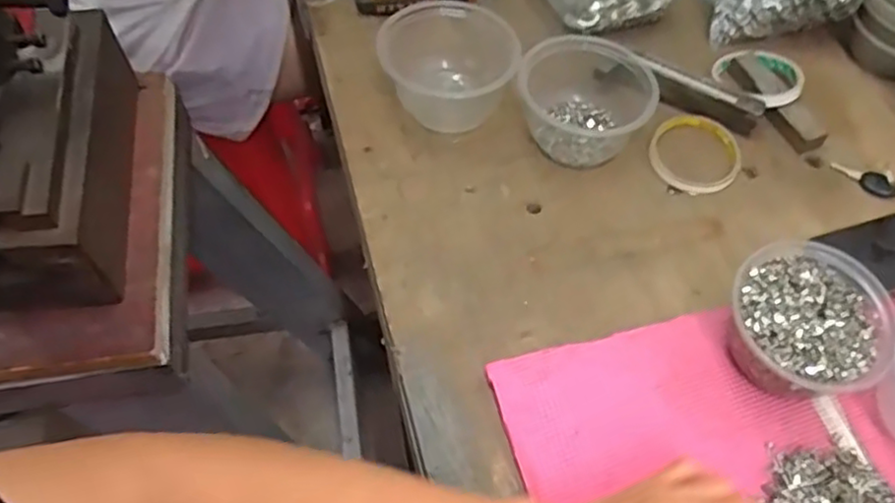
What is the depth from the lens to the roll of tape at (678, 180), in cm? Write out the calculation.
Edges: (647, 153), (741, 154)
Physical size across the line of sight ≈ 8.5 cm
Size in pixels = sqrt((741 - 647)^2 + (154 - 153)^2) = 94 px
Focal length ≈ 680 px
Distance = focal length * physical size / size in pixels = 680 * 8.5 / 94 = 61.5 cm
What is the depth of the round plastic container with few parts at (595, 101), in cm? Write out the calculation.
Edges: (518, 97), (658, 97)
Physical size across the line of sight ≈ 12.2 cm
Size in pixels = 658 - 518 = 140 px
Distance = focal length * physical size / size in pixels = 680 * 12.2 / 140 = 59.3 cm
